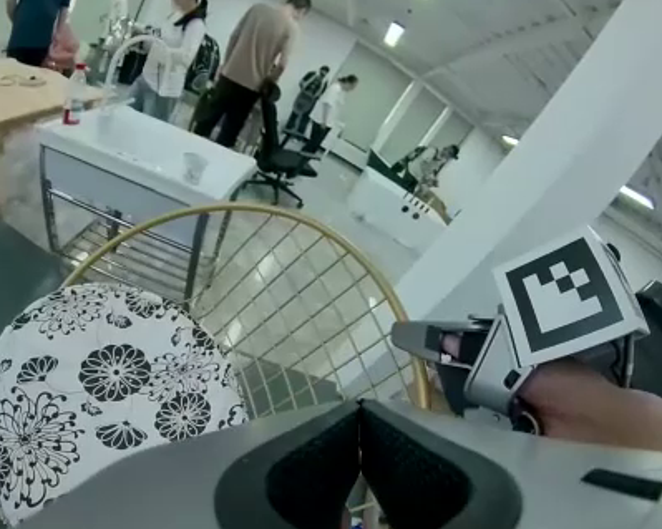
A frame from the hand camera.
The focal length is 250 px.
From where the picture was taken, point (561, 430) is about four inches away.
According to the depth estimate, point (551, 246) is four inches from the camera.
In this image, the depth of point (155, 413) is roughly twelve inches.
